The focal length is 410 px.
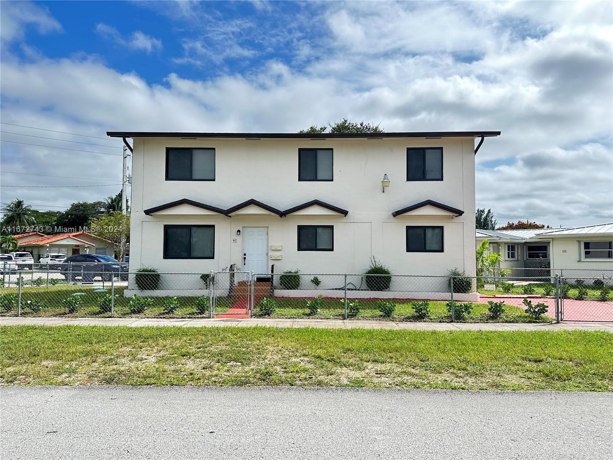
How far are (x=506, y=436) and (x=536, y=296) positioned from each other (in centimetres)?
1368

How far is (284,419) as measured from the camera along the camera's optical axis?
4438 mm

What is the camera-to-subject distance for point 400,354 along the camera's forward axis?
712cm

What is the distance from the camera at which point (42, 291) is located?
16.5 meters

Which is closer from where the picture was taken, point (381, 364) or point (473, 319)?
point (381, 364)

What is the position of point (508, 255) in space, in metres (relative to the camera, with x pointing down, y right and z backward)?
(1.83, 14.27, -28.86)

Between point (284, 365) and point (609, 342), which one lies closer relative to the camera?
point (284, 365)

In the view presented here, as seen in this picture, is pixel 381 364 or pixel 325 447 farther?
pixel 381 364

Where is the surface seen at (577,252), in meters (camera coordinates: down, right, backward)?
(1.18, 14.60, -21.94)

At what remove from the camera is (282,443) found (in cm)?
386

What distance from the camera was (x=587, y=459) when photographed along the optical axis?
11.7 ft

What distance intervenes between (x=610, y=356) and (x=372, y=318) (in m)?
5.26

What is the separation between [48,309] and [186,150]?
7440mm

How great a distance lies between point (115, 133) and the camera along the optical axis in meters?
15.3

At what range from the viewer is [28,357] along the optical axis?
6.91 m

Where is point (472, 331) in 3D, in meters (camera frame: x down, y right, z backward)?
(2.31, 3.80, -9.34)

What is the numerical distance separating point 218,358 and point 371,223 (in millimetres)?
10098

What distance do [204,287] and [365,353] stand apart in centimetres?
955

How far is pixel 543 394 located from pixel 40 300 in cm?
1419

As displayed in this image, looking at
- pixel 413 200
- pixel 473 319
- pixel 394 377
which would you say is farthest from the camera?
pixel 413 200

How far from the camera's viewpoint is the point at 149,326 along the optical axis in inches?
384

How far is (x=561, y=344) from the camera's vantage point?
25.9ft

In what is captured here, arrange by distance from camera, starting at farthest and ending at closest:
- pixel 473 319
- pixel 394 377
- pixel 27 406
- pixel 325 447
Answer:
1. pixel 473 319
2. pixel 394 377
3. pixel 27 406
4. pixel 325 447
